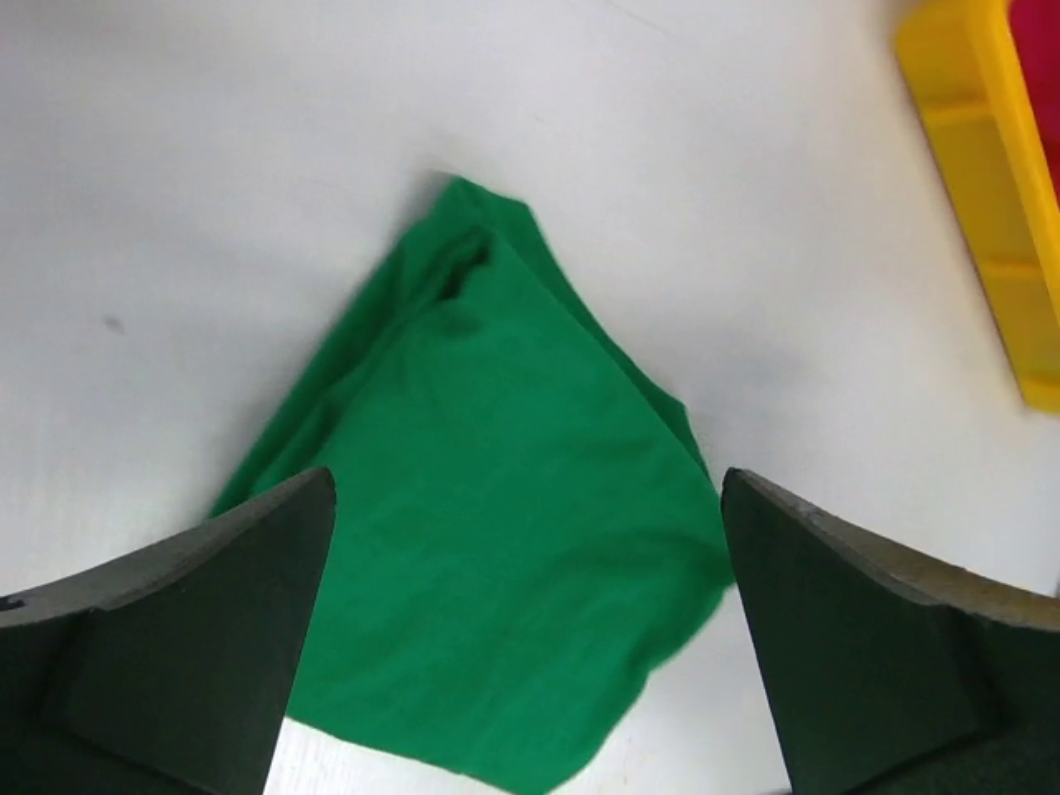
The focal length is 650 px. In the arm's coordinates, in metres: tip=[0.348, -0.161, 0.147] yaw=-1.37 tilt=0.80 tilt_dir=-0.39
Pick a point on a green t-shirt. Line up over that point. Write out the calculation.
Green t-shirt: at (499, 563)
Going straight down, the gripper lands at: (368, 386)
Offset right in the image ≈ 0.057 m
Offset up in the image ≈ -0.091 m
Image right, in the arm's axes = (cos(yaw), sin(yaw)) = (cos(-1.37), sin(-1.37)) = (0.199, -0.980)
Image up, in the arm's axes = (-sin(yaw), cos(yaw)) = (0.980, 0.199)
Move = offset right * image right + offset up * image up = 0.057 * (0.199, -0.980) + (-0.091) * (0.980, 0.199) = (-0.078, -0.074) m
New position = tip + move = (0.348, -0.161) + (-0.078, -0.074) = (0.270, -0.235) m
Length of the move = sqrt((-0.078)^2 + (-0.074)^2) = 0.108 m
Lined up already (within 0.02 m)? 0.108 >= 0.02, so no
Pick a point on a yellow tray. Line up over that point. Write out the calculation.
Yellow tray: at (994, 216)
Going straight down, the gripper lands at: (368, 386)
Offset right in the image ≈ 0.391 m
Offset up in the image ≈ 0.075 m
Image right, in the arm's axes = (cos(yaw), sin(yaw)) = (cos(-1.37), sin(-1.37)) = (0.199, -0.980)
Image up, in the arm's axes = (-sin(yaw), cos(yaw)) = (0.980, 0.199)
Move = offset right * image right + offset up * image up = 0.391 * (0.199, -0.980) + 0.075 * (0.980, 0.199) = (0.151, -0.368) m
New position = tip + move = (0.348, -0.161) + (0.151, -0.368) = (0.499, -0.529) m
Length of the move = sqrt(0.151^2 + (-0.368)^2) = 0.398 m
Lined up already (within 0.02 m)? 0.398 >= 0.02, so no
